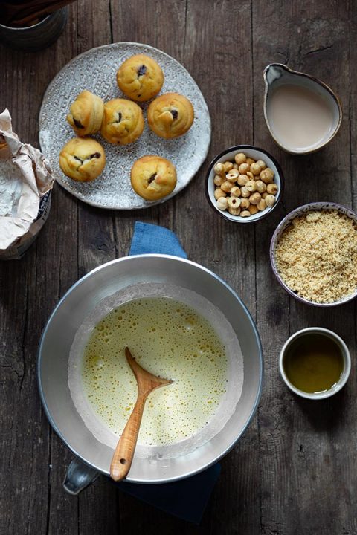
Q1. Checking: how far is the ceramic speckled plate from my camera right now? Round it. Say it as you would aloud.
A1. one hundred eleven centimetres

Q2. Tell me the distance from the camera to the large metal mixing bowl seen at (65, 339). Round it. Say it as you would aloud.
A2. one hundred five centimetres

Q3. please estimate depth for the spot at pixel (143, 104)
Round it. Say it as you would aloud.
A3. one hundred eleven centimetres

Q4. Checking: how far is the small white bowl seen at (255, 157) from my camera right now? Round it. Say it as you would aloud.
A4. one hundred ten centimetres

